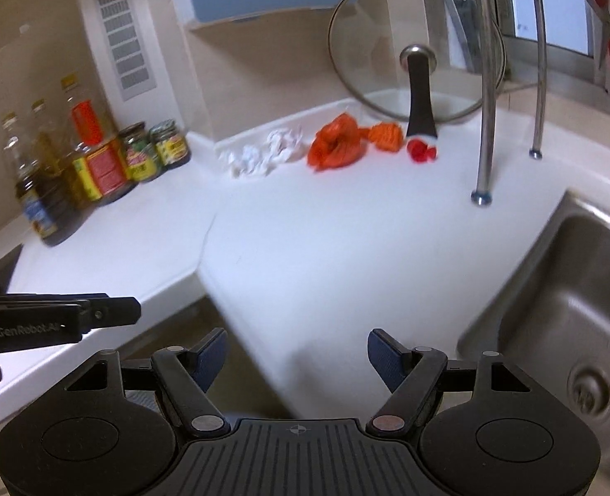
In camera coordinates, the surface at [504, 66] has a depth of 40.3 cm.
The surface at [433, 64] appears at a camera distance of 42.7 cm.
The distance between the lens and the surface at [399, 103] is 66.1 cm.
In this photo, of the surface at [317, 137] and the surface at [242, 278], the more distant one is the surface at [317, 137].
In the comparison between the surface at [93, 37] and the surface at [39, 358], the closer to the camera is the surface at [39, 358].
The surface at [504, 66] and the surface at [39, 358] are 83.9 cm apart.
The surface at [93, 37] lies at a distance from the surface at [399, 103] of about 71.8 cm.
